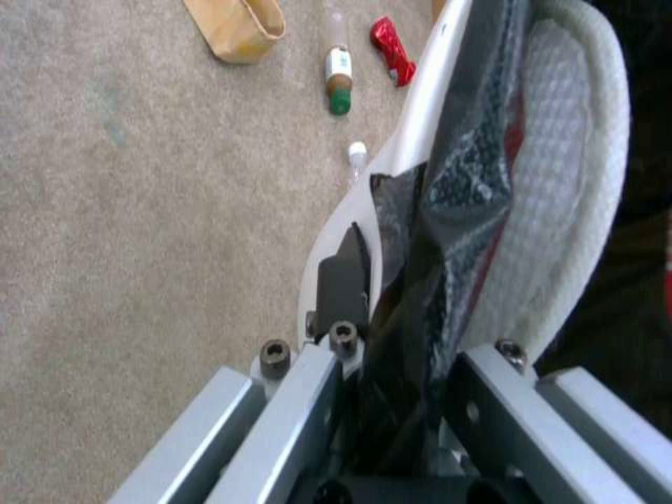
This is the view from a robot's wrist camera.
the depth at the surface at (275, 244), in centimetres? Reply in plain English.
The estimated depth of the surface at (275, 244) from the camera is 50.8 centimetres.
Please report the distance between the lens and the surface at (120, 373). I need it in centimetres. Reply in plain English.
Along the camera's viewing axis, the surface at (120, 373) is 35.3 centimetres out.
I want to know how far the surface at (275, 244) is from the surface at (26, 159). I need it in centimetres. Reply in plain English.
The surface at (275, 244) and the surface at (26, 159) are 28.7 centimetres apart.
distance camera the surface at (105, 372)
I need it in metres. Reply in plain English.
Along the camera's viewing axis, the surface at (105, 372) is 0.344 metres out.
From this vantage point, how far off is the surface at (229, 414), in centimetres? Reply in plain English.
From the viewpoint of this photo, the surface at (229, 414) is 7.5 centimetres away.
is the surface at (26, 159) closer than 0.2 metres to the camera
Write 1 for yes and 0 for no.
0
